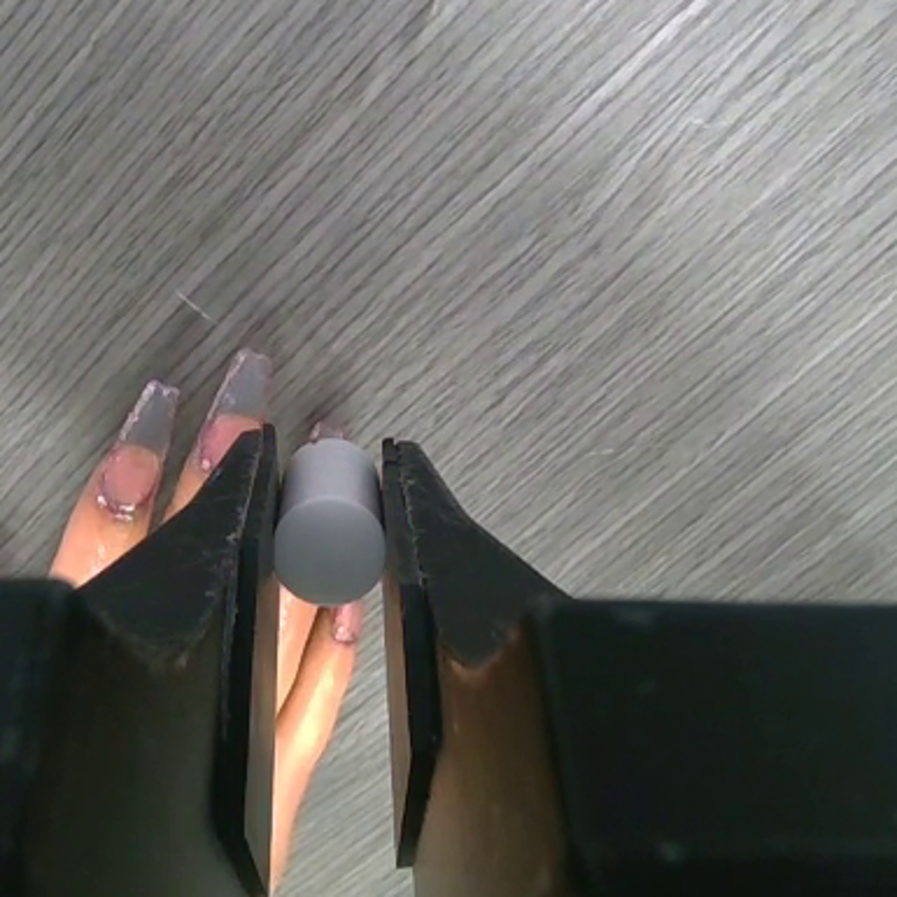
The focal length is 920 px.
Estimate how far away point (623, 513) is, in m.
0.189
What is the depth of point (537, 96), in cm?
15.6
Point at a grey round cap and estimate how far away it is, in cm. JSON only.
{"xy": [329, 537], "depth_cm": 12.4}
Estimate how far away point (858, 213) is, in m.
0.164
